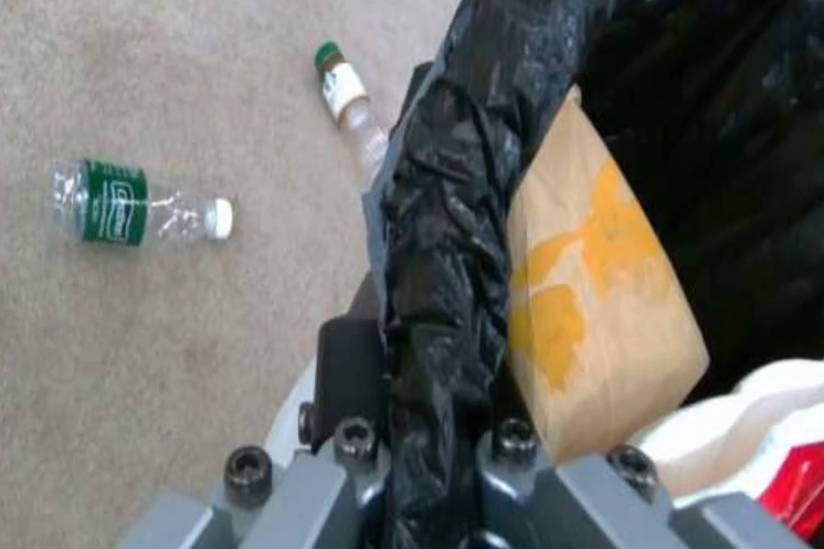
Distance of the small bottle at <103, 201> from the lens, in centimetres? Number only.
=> 49.1
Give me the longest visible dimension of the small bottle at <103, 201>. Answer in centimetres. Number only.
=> 17.3
